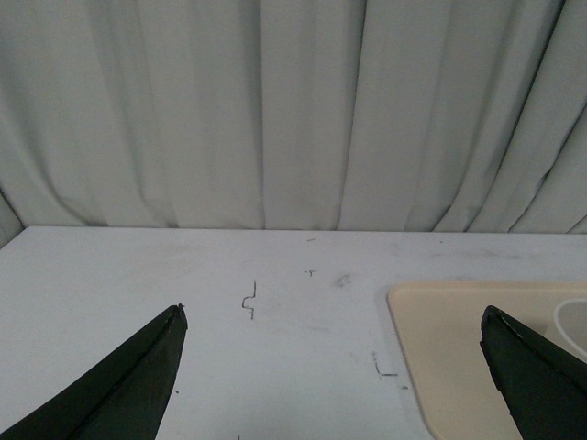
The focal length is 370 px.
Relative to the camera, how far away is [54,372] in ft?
1.235

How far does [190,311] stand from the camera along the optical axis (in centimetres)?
45.4

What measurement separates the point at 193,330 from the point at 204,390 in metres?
0.083

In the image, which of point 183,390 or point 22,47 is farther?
point 22,47

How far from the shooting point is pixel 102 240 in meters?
0.586

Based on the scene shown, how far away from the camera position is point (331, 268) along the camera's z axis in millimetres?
532

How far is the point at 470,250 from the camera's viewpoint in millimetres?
576

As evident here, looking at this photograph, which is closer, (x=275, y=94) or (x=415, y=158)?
(x=275, y=94)

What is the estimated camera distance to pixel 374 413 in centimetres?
34.2

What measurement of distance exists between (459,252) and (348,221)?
18.1 cm

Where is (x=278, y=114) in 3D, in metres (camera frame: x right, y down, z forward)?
(-0.019, -0.144, 0.474)

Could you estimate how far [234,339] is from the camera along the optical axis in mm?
416

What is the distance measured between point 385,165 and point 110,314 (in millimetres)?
416

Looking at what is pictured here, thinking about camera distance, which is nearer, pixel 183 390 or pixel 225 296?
pixel 183 390

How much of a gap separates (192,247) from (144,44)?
288 millimetres

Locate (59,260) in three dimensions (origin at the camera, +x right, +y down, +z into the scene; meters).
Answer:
(-0.348, 0.053, 0.541)

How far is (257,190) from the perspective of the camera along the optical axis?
0.556 metres

